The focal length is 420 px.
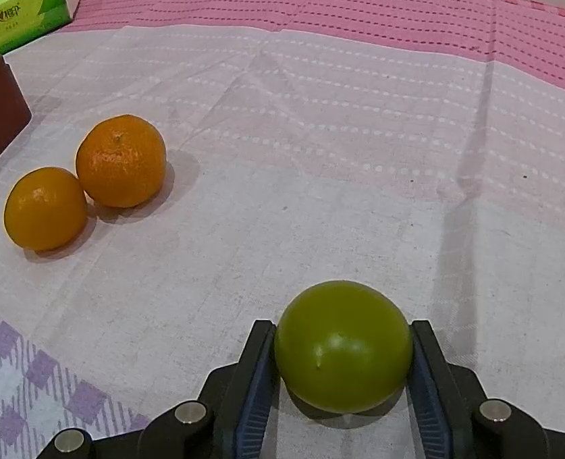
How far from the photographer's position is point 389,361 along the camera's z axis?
9.4 cm

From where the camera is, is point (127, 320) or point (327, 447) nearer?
point (327, 447)

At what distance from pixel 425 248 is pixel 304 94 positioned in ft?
0.370

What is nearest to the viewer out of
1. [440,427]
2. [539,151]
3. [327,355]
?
[440,427]

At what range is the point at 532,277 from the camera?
128 mm

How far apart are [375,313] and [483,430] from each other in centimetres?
4.1

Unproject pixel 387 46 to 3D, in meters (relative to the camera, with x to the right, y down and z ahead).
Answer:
(0.065, -0.118, 0.242)

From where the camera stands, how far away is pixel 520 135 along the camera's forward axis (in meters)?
0.176

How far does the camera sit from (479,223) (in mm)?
146

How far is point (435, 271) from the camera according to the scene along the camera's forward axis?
137mm

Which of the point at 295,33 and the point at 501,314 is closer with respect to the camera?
the point at 501,314

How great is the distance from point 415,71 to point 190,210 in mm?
149

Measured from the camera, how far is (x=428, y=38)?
9.67 inches

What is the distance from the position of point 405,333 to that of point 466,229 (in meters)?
0.065

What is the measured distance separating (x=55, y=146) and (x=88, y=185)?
0.279 ft

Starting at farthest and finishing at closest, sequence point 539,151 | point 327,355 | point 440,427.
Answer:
point 539,151, point 327,355, point 440,427

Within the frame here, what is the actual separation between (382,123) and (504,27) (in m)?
0.165

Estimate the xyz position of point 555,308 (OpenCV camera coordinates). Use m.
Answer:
(0.093, 0.028, 0.119)

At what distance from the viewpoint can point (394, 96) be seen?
0.205 meters

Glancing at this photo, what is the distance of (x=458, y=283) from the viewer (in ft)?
0.433

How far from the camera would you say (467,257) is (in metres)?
0.138

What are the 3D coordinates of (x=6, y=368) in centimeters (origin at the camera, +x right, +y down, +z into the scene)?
(-11.0, 5.3, 13.0)

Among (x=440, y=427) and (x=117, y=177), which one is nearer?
(x=440, y=427)
